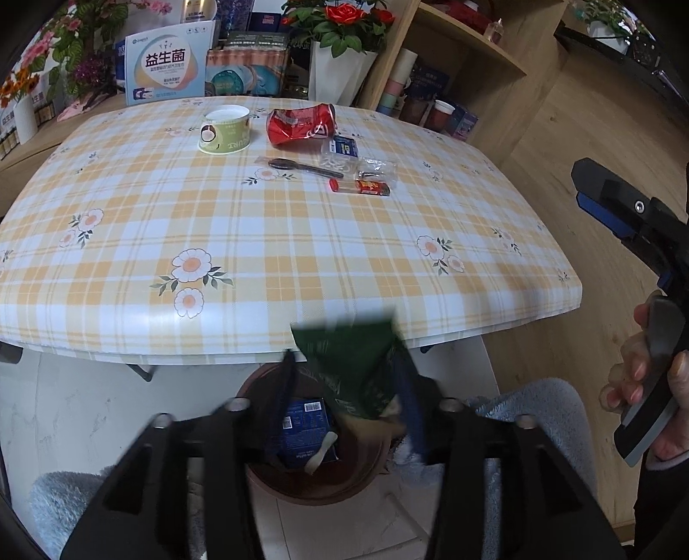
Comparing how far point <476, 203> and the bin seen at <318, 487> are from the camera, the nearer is the bin seen at <318, 487>.
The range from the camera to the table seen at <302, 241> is 26.2 centimetres.
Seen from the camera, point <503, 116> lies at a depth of 60.3 centimetres.
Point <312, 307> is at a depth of 22.5 centimetres.
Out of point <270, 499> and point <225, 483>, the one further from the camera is point <270, 499>.
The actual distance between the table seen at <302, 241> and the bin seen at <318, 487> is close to 41.2 centimetres.
